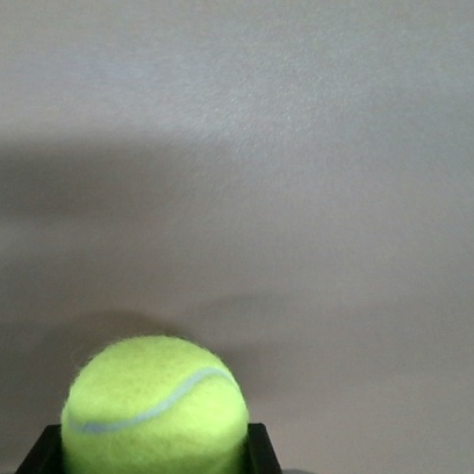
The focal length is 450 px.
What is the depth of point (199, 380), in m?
0.141
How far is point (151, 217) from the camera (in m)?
0.186
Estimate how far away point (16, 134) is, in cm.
17.2
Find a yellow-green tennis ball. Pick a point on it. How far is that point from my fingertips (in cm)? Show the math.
Where the fingertips would meet: pixel (155, 444), depth ~ 16.4 cm
Yellow-green tennis ball: pixel (155, 417), depth ~ 12.9 cm
Ahead = object depth - fingertip depth = 12.9 - 16.4 = -3.5 cm
Right of the fingertips ~ 0.2 cm
Down from the fingertips ~ -2.0 cm
Total distance = sqrt(ahead**2 + right**2 + down**2) = sqrt((-3.5)**2 + 0.2**2 + (-2.0)**2) = 4.0 cm
